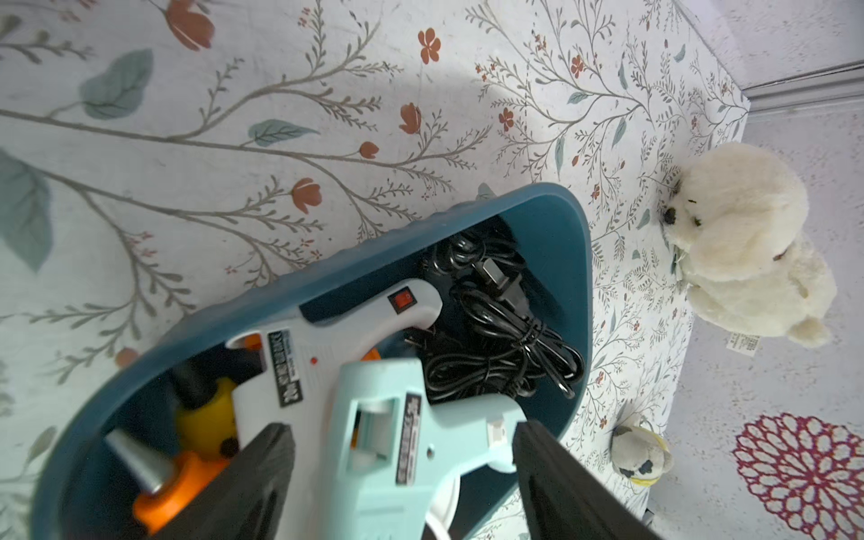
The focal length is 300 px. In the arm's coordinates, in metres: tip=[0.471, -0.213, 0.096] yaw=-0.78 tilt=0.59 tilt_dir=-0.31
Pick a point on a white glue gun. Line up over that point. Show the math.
White glue gun: at (289, 396)
Going straight down, the gripper lands at: (392, 413)
Gap right in the image ≈ -0.029 m
Gap up in the image ≈ -0.001 m
Image right, in the arm's axes = (cos(yaw), sin(yaw)) = (cos(-0.78), sin(-0.78)) = (0.711, -0.703)
Image up, in the arm's axes = (-sin(yaw), cos(yaw)) = (0.703, 0.711)
Move = gap right × image right + gap up × image up = -0.029 × (0.711, -0.703) + (-0.001) × (0.703, 0.711) = (-0.021, 0.020) m
New position = tip + move = (0.471, -0.213) + (-0.021, 0.020) = (0.450, -0.193) m
Length of the move = √((-0.021)² + 0.020²) = 0.029 m
Lined up before the move (within 0.02 m)? 0.029 ≥ 0.02, so no
